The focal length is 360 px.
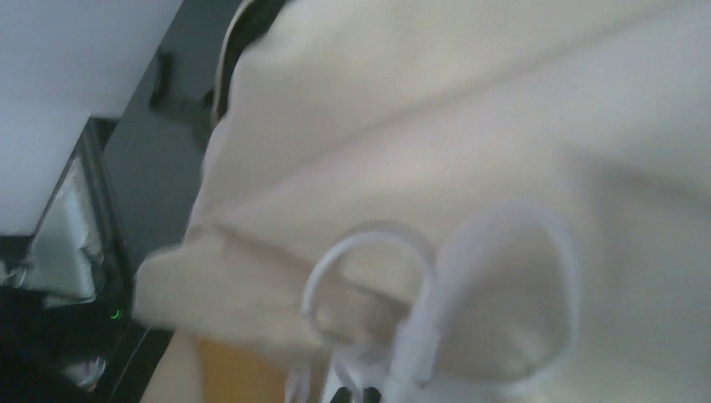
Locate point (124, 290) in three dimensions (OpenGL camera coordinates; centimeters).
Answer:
(-25.2, -9.8, -40.0)

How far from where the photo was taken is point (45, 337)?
330mm

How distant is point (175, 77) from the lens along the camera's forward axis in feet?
1.291

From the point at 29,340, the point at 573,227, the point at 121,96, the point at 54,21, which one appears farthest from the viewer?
the point at 121,96

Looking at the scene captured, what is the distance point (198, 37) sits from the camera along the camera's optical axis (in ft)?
1.220

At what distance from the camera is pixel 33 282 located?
0.599 metres

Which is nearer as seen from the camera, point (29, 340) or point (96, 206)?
point (29, 340)

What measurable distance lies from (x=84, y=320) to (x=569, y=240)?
424 mm

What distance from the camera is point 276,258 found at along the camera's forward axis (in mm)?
143

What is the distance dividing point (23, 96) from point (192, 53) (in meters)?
0.261

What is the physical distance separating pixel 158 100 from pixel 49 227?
35.4 cm

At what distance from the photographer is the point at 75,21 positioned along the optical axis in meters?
0.412

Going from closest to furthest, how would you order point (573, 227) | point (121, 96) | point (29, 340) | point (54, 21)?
point (573, 227) → point (29, 340) → point (54, 21) → point (121, 96)

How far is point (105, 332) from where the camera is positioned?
367mm

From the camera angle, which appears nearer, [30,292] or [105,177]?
[30,292]

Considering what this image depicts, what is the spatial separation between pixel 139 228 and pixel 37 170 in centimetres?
29.1

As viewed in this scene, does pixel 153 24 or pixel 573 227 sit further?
pixel 153 24

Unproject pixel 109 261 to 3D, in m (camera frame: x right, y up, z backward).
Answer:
(-0.289, -0.070, -0.430)

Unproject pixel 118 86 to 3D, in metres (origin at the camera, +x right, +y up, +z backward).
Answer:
(-0.318, 0.160, -0.492)

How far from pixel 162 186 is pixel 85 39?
218mm

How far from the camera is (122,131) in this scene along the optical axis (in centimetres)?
46.0

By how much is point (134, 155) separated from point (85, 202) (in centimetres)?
13.6

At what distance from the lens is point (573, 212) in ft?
0.435
